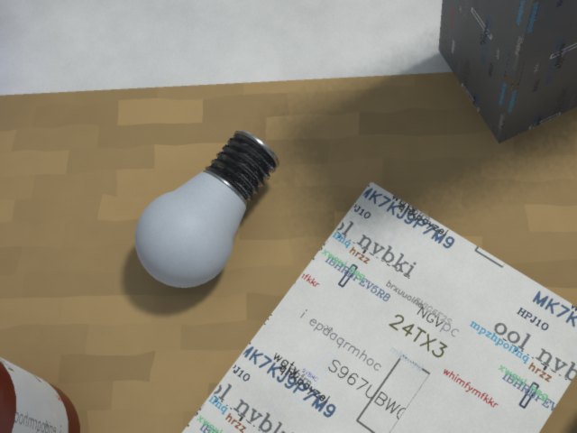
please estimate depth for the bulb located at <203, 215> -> roughly 35.4 cm
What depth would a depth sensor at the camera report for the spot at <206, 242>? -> roughly 35.2 cm
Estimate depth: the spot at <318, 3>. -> roughly 43.7 cm
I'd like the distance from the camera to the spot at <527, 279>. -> roughly 35.6 cm
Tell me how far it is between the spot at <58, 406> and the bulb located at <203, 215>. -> roughly 9.9 cm
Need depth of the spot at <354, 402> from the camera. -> roughly 34.5 cm
